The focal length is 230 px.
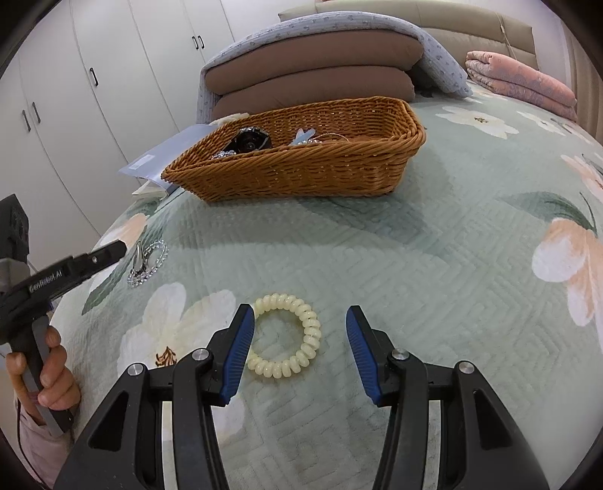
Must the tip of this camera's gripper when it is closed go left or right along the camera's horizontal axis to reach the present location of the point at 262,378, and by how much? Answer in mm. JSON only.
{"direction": "left", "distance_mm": 23}

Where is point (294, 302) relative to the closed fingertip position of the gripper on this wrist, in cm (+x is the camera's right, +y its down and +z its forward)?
(-0.5, -0.5, 1.3)

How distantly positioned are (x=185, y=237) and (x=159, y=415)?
0.696 feet

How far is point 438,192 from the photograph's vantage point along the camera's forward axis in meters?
0.19

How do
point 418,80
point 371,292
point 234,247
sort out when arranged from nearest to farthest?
point 371,292 → point 234,247 → point 418,80

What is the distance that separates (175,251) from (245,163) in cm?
12.3

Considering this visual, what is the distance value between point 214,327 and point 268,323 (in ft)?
0.14

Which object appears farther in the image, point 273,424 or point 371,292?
point 371,292

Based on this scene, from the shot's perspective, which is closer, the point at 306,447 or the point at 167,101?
the point at 306,447

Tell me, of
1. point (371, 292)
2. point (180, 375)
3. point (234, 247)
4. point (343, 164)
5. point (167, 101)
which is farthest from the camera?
point (167, 101)

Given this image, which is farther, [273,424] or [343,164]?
[343,164]

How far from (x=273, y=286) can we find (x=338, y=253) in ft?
0.17

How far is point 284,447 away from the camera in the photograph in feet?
0.29

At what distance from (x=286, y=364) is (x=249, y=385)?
27 mm

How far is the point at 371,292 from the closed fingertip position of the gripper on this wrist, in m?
0.05

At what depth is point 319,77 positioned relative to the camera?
472mm

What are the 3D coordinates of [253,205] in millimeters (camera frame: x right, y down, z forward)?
(-50, -50, 243)

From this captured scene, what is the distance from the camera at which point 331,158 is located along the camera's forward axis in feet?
0.54

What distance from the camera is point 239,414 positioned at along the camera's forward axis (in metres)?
0.11

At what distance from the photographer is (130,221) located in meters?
0.34

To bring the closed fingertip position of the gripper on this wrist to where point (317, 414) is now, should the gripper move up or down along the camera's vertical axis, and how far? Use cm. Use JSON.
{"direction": "down", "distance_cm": 4.8}

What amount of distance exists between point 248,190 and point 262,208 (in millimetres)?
30

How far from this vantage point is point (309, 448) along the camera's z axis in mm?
85

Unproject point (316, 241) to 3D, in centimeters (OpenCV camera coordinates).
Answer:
(1.3, -0.8, 18.2)

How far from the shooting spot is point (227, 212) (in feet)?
0.82

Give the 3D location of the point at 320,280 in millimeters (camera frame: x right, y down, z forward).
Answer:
(14, 20, 157)

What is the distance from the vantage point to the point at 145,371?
61mm
